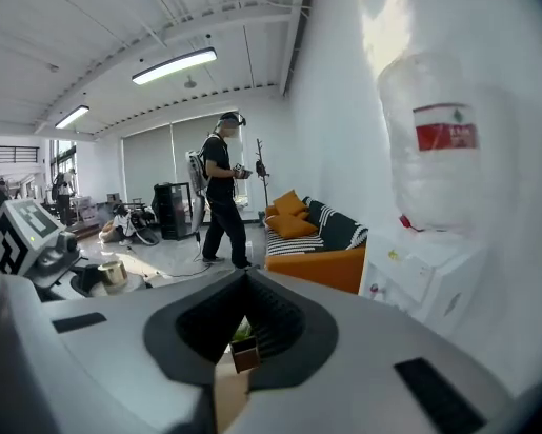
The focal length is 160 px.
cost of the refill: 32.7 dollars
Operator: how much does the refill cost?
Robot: 32.7 dollars
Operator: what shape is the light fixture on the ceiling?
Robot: it's a long, thin rectangle.
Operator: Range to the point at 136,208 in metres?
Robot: 3.00 m
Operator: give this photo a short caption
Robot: person with a backpack in a bright workspace
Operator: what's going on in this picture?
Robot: a person in dark clothes with a backpack and headgear stands in a bright white room near an orange couch, with a water dispenser on the right and part of a gripper up close.
